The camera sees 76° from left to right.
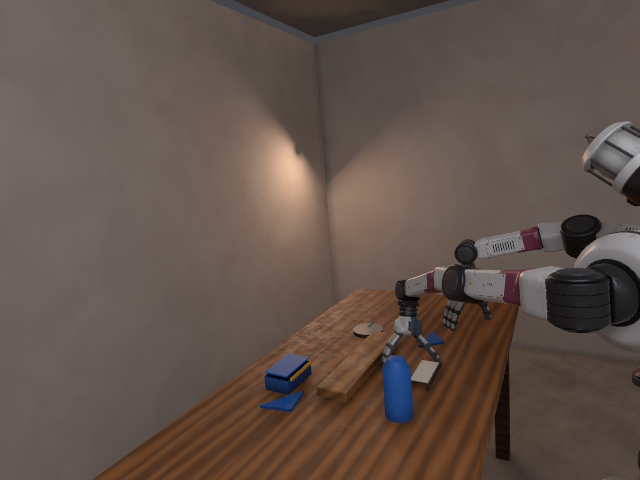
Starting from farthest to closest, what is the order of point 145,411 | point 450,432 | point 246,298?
point 246,298 > point 145,411 > point 450,432

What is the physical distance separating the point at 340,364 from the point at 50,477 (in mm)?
1298

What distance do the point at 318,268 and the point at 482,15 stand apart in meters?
2.193

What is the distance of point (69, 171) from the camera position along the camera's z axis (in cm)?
169.0

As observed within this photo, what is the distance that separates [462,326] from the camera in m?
1.623

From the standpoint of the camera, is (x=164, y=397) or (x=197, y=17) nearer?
(x=164, y=397)

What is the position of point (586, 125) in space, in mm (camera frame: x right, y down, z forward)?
(1684, -723, 2591)

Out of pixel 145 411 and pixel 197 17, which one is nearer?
pixel 145 411

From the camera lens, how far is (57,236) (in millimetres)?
1651

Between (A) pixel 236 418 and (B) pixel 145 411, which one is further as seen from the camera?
(B) pixel 145 411

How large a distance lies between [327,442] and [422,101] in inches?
104.49

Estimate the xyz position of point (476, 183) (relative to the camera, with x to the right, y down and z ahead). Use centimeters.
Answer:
(113.6, -41.0, 297.7)

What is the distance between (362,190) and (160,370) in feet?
6.809

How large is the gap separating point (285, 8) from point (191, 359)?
248.4cm

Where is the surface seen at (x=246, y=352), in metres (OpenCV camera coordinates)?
(-0.479, 0.734, 2.675)

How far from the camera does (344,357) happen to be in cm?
145.2

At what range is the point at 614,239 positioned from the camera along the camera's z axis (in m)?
0.776

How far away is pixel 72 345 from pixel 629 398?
2.900 m

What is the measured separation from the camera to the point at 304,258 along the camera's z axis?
328.6cm

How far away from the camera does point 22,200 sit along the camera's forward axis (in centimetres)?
154.2

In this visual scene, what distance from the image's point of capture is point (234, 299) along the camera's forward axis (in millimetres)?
2570

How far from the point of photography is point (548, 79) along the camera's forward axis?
2.642 meters

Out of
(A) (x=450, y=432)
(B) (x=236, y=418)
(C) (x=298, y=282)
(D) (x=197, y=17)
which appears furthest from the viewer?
(C) (x=298, y=282)
